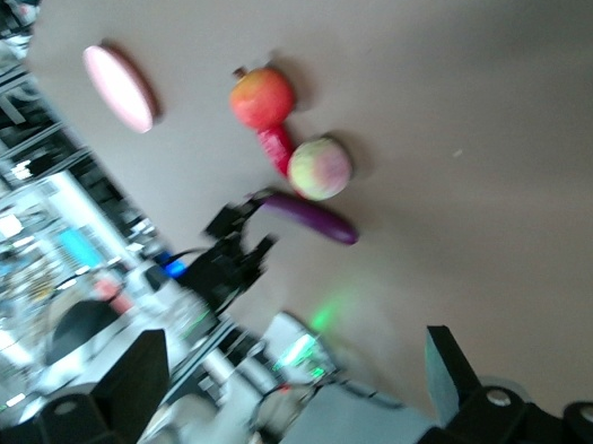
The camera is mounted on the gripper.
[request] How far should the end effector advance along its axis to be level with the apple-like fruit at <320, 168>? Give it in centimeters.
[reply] About 38.3 centimeters.
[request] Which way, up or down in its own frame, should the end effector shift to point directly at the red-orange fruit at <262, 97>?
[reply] Up.
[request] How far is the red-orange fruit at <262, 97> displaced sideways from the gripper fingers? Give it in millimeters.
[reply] Left by 63 millimeters.
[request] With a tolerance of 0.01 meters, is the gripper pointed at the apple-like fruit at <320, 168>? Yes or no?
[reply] No.
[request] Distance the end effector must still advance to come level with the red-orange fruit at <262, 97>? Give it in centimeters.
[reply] About 38.6 centimeters.
